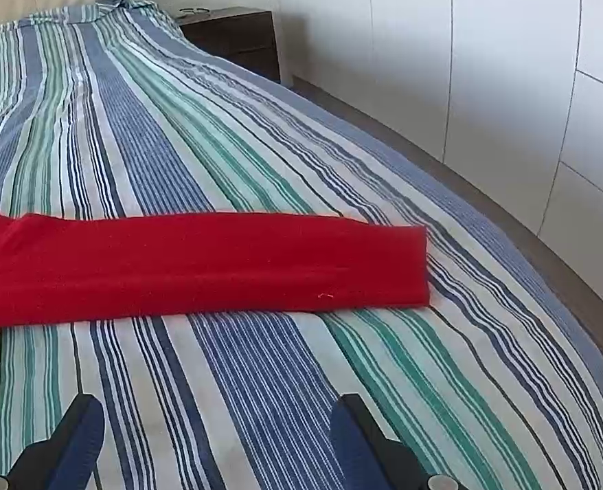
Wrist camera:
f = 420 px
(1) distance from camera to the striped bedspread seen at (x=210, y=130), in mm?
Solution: Approximately 434 mm.
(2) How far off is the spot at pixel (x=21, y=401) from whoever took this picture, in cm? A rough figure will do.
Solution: Depth: 20 cm.
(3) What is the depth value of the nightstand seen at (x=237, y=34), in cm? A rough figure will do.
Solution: About 146 cm.
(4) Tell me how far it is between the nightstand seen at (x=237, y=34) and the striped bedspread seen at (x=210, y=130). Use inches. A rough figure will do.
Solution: 49 in
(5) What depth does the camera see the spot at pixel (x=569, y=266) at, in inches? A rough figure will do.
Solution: 33 in.
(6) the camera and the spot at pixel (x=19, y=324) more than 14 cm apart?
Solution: Yes.
